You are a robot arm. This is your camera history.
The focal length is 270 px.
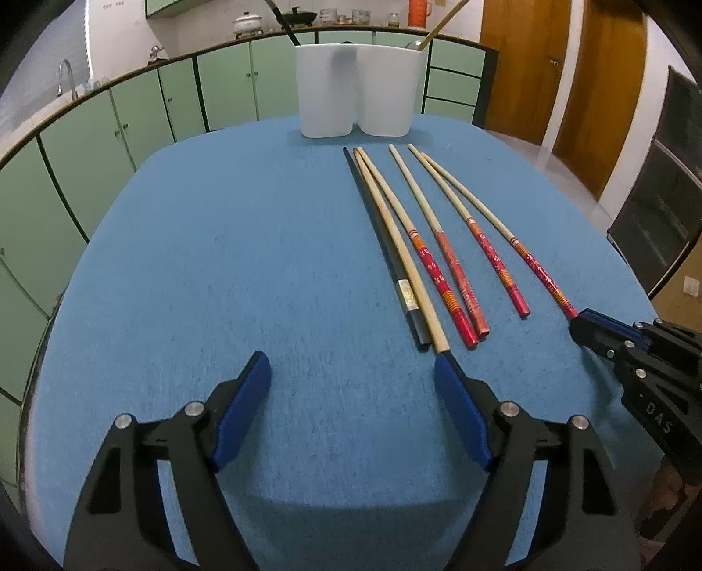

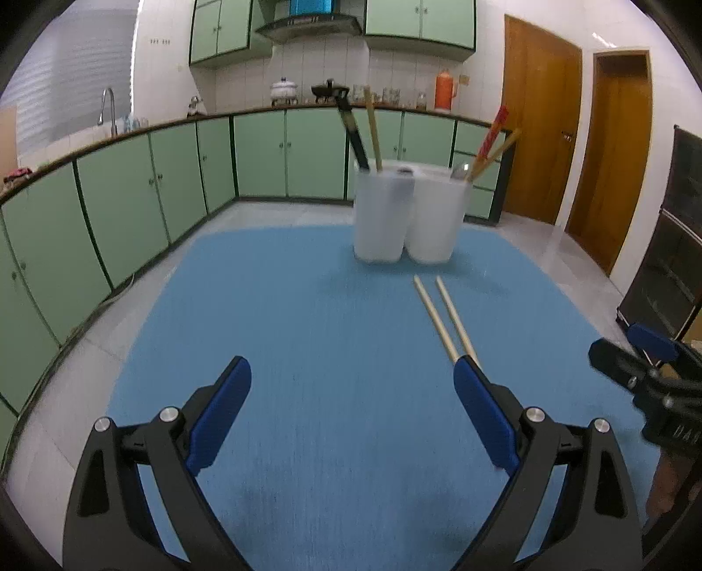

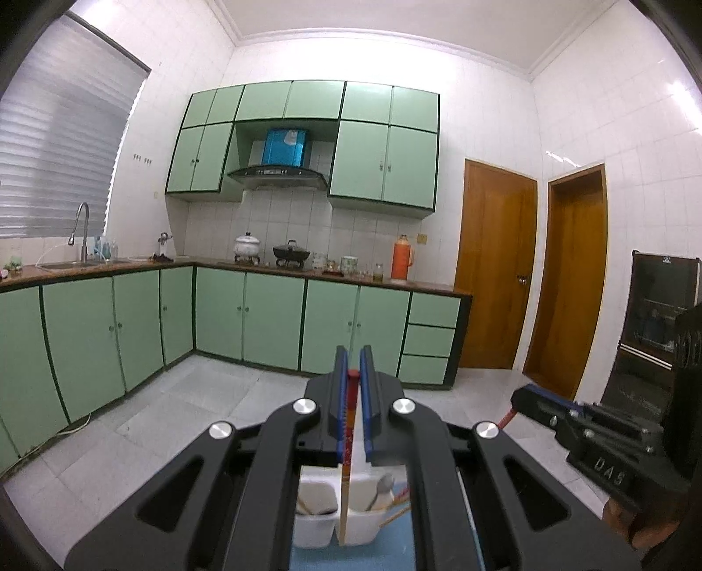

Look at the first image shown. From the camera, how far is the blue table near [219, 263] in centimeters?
Around 16.1 centimetres.
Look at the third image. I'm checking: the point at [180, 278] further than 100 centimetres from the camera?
Yes.
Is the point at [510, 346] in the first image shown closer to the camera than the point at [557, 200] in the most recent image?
Yes.
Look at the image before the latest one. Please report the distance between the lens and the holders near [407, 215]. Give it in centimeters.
Around 32.3 centimetres.
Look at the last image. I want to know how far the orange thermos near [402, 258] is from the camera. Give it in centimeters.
Around 187.4 centimetres.
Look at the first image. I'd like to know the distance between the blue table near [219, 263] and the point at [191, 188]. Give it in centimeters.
Around 13.2 centimetres.
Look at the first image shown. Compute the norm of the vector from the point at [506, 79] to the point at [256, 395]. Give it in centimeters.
Around 277.9 centimetres.
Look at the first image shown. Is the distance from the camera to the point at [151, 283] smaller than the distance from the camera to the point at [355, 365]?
No.
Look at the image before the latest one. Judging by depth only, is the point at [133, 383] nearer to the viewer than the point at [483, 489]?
No.
